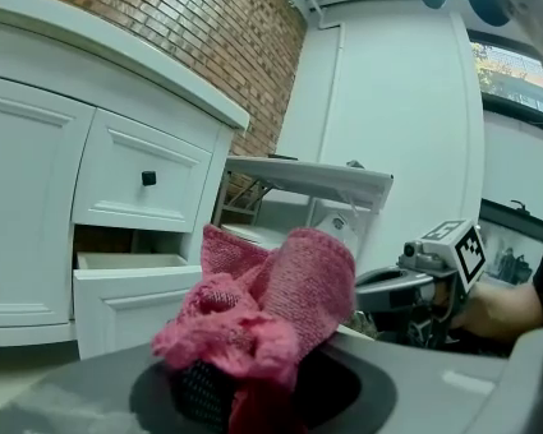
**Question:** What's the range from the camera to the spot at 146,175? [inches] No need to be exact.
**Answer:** 14

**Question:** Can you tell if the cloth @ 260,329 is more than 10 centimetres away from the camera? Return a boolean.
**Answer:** false

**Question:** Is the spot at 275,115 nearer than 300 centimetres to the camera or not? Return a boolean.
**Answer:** true

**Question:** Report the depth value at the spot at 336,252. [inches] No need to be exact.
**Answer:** 3

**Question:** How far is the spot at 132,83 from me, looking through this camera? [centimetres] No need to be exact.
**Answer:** 29

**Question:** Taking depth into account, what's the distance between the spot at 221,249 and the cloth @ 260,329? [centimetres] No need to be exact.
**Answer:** 6

